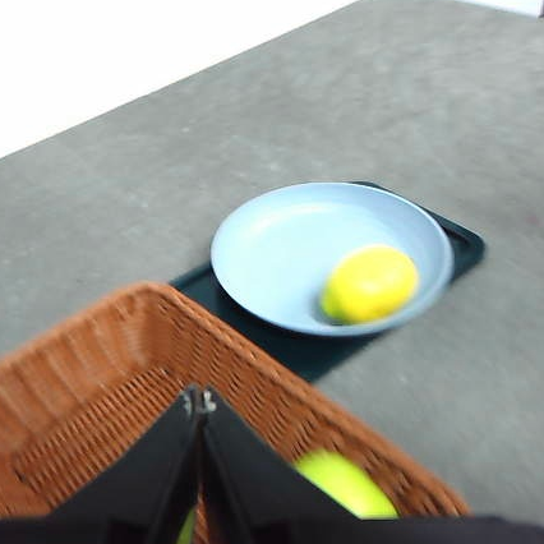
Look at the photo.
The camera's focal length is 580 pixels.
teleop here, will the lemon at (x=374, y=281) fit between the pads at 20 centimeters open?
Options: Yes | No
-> Yes
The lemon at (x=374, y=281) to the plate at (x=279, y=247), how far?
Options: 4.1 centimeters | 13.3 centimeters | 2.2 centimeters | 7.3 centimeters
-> 13.3 centimeters
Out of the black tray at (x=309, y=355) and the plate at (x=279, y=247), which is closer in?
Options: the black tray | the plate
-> the black tray
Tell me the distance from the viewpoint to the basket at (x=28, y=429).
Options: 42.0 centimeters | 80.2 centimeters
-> 42.0 centimeters
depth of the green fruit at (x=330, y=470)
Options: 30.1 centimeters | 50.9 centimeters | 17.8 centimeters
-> 30.1 centimeters
